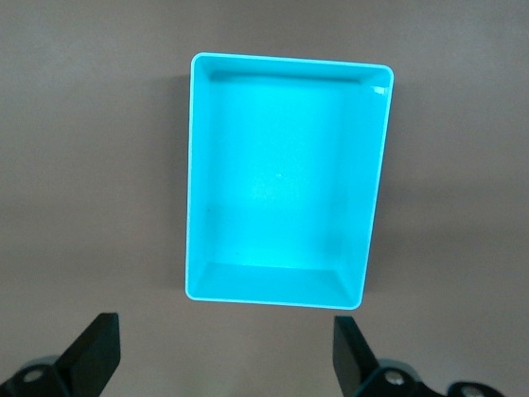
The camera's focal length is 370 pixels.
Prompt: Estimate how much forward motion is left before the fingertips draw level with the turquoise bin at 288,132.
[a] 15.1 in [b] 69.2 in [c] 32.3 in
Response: [a]

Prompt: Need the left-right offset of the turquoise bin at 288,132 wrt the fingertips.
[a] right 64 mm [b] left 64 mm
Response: [a]

